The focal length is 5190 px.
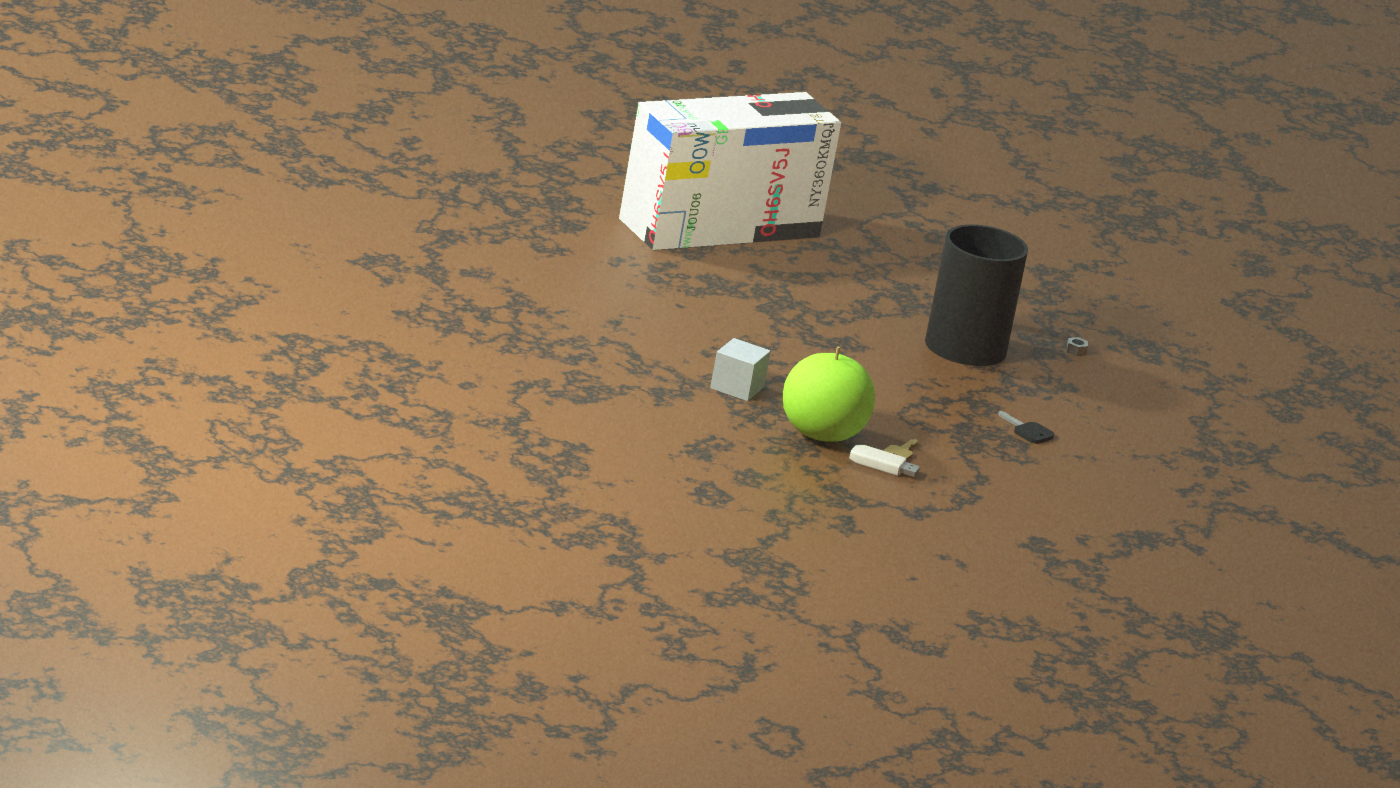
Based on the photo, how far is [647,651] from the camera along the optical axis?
3.62 m

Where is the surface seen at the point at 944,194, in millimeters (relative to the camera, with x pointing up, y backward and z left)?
(170, -4427, -208)

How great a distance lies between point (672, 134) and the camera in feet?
13.72

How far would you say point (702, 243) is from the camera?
4247 millimetres

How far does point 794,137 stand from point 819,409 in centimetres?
38.6

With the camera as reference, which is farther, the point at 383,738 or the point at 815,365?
the point at 815,365

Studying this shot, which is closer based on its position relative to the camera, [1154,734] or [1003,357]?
[1154,734]

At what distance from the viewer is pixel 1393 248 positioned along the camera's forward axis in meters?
4.48

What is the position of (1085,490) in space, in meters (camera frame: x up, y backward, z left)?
(-0.074, -3.959, -0.294)

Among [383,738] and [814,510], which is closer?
[383,738]

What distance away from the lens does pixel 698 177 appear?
4.21 meters

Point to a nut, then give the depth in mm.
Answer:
(1077, 346), 4172 mm

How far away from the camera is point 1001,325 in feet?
13.52

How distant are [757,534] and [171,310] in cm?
51.0

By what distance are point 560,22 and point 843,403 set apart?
82.1 cm

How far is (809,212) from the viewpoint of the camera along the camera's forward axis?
428.6 centimetres

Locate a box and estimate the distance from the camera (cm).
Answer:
(729, 170), 422.6 cm

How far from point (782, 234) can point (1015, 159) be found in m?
0.32

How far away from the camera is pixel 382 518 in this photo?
12.252 feet
